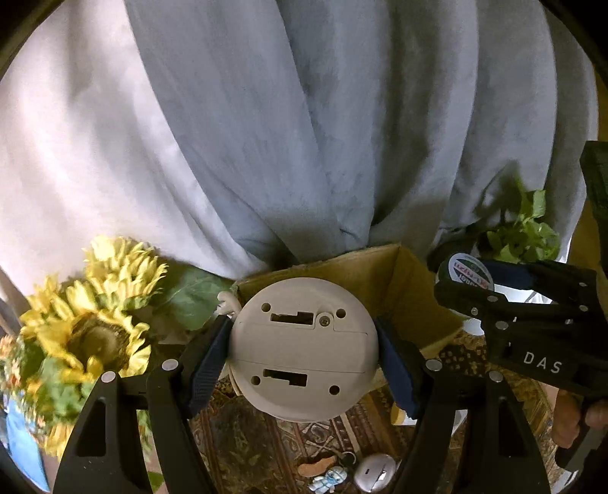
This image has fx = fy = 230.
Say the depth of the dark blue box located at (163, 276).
I can't spot any dark blue box.

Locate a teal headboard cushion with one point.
I don't see any teal headboard cushion in this image.

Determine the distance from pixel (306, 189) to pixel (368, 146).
86 millimetres

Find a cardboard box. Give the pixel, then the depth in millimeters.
(380, 274), 336 millimetres

